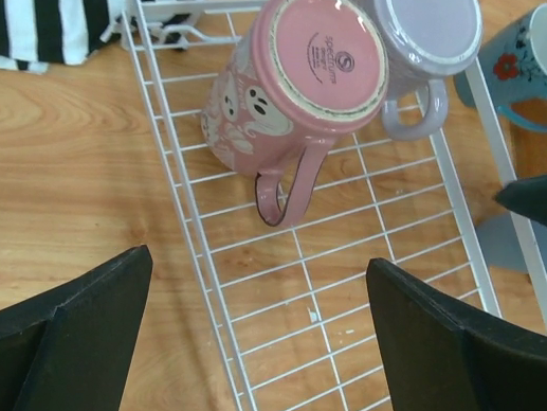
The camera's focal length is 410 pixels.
camera range to point [293, 283] (cm):
37.2
depth reading for point [138, 273] (cm):
13.3
point [476, 3] observed depth (cm):
32.1
range delta point [19, 258] minus point [102, 376] (cm):
18.7
measured depth of point [515, 201] (cm):
20.7
